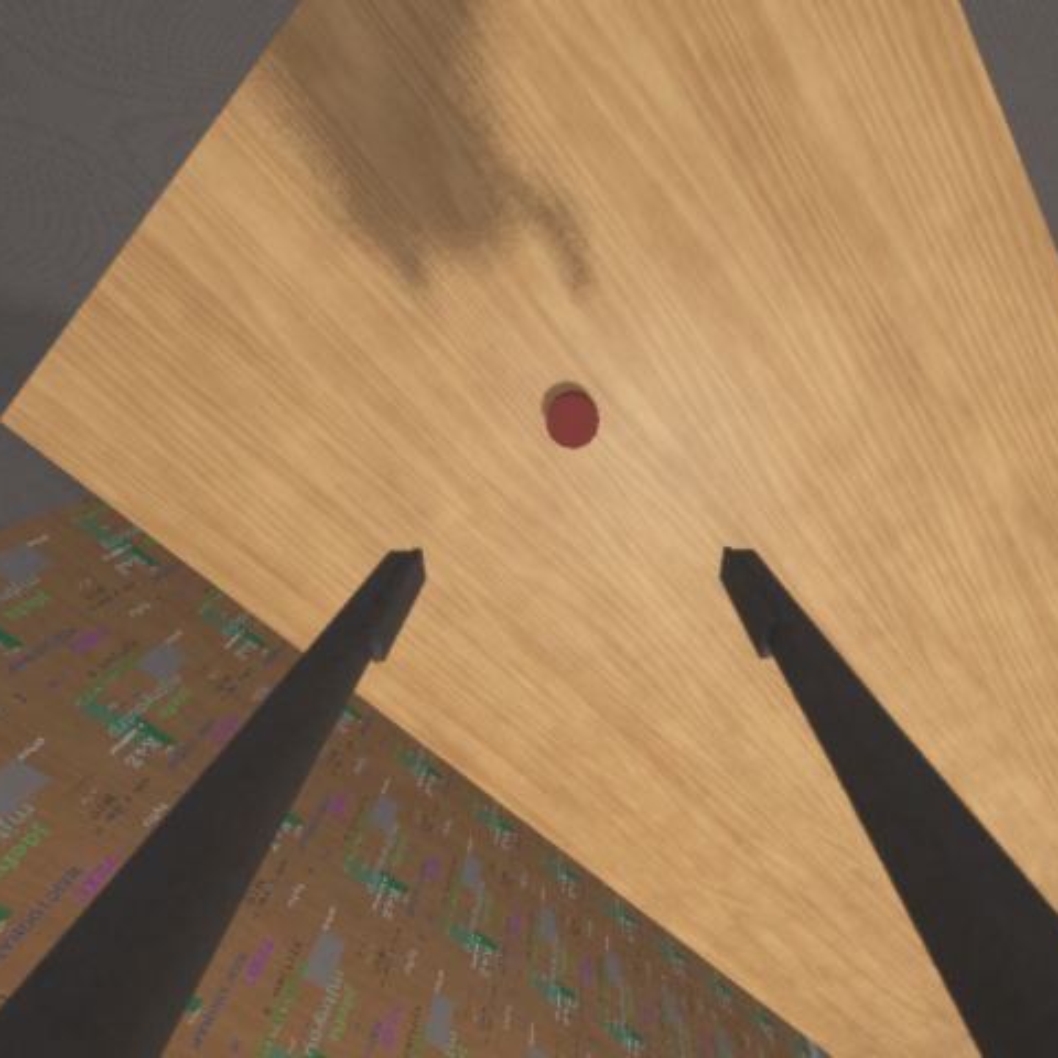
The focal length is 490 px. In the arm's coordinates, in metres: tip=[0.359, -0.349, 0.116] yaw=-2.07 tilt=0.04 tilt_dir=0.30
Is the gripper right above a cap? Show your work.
Cap: pixel (571, 419)
Spot straight below the gripper: (583, 411)
Gap right in the image ≈ -0.007 m
Gap up in the image ≈ -0.005 m
Image right, in the arm's axes = (cos(yaw), sin(yaw)) = (cos(-2.07), sin(-2.07)) = (-0.479, -0.878)
Image up, in the arm's axes = (-sin(yaw), cos(yaw)) = (0.878, -0.479)
Move = gap right × image right + gap up × image up = -0.007 × (-0.479, -0.878) + (-0.005) × (0.878, -0.479) = (-0.001, 0.009) m
New position = tip + move = (0.359, -0.349) + (-0.001, 0.009) = (0.358, -0.340) m
Distance to move = √((-0.001)² + 0.009²) = 0.009 m
Lined up (within 0.02 m)? 0.009 < 0.02, so yes
